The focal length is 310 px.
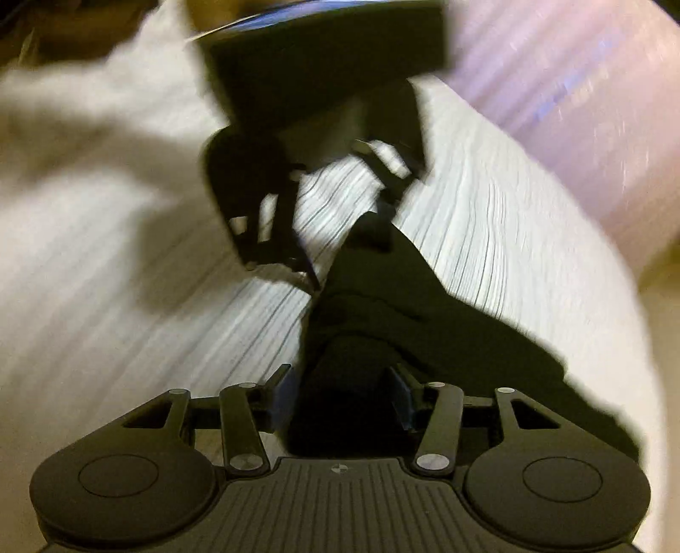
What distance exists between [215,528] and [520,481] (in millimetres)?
53

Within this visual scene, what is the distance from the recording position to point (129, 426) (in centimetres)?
6.4

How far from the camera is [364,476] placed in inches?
2.02

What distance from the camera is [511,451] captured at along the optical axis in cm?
5.2

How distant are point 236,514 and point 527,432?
64mm

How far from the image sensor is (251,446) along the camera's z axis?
0.062 m

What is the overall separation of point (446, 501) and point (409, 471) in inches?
0.43

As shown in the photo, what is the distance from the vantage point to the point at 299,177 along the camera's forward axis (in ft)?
0.420

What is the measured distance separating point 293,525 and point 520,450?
0.047m

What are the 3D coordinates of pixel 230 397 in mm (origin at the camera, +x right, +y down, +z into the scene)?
(-30, 31, 85)

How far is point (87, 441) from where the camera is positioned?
0.164 feet

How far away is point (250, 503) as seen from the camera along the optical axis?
0.043 m

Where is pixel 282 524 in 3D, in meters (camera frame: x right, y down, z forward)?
(-0.008, 0.036, 0.039)

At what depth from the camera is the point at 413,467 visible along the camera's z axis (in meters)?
0.054

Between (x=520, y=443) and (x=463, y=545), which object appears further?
(x=520, y=443)

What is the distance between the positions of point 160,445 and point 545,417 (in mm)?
96

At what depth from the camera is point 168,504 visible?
0.126 feet

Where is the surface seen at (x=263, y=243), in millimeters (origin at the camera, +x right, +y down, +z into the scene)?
(-35, -23, 152)
